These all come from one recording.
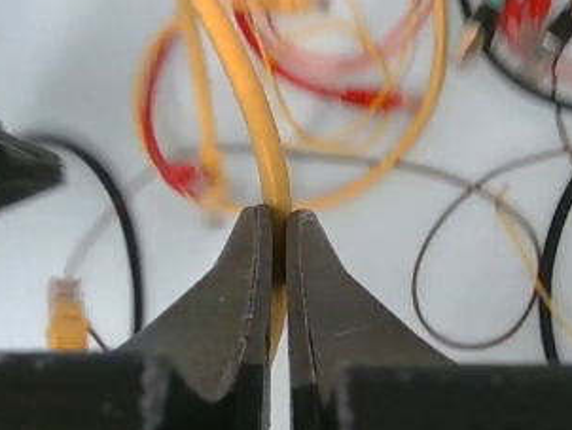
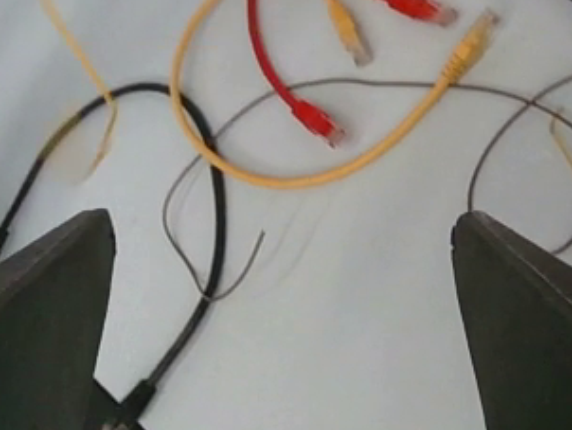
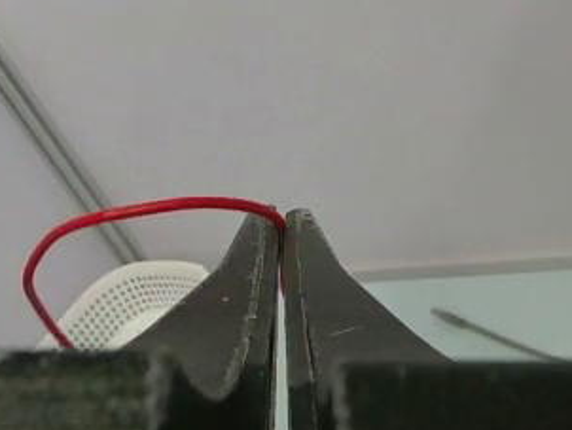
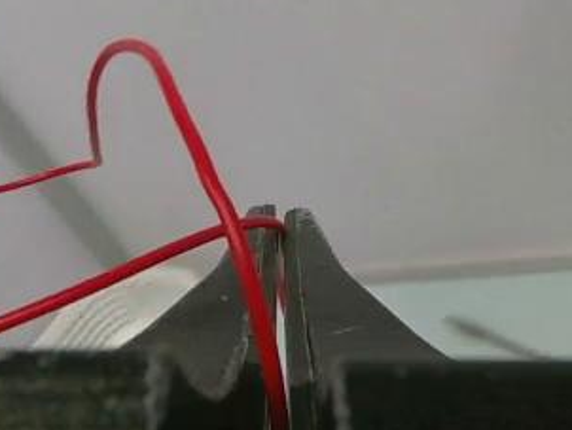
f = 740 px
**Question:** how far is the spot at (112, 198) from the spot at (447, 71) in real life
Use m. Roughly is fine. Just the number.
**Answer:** 0.53

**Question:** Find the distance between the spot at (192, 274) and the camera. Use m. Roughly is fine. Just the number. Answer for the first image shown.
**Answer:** 0.42

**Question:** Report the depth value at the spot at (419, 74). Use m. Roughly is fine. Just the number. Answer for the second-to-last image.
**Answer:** 0.75

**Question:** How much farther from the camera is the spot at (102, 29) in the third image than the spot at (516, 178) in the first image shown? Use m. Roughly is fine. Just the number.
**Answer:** 0.49

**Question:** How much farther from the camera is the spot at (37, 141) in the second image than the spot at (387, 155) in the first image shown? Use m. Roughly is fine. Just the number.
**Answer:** 0.17

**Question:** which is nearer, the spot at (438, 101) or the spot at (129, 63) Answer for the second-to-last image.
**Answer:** spot at (438, 101)

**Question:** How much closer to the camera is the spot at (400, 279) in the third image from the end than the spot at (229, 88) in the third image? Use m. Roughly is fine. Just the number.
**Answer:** 0.47

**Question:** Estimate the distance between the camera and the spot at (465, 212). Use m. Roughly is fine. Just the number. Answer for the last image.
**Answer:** 0.77

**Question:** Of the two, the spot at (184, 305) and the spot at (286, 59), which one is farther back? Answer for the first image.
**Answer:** spot at (286, 59)

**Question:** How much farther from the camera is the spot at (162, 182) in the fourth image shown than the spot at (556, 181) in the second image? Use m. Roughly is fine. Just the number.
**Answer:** 0.57

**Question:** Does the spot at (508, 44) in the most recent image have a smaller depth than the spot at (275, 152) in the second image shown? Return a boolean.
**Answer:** false

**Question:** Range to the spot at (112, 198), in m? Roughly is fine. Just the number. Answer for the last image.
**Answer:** 1.00

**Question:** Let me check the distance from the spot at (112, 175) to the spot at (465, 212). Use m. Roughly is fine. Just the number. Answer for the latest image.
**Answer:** 0.46

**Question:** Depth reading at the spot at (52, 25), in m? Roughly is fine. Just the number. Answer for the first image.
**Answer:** 0.49

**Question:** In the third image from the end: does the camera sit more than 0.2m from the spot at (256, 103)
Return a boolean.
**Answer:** true

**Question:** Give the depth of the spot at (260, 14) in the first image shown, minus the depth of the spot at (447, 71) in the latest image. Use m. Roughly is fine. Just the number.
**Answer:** -0.22

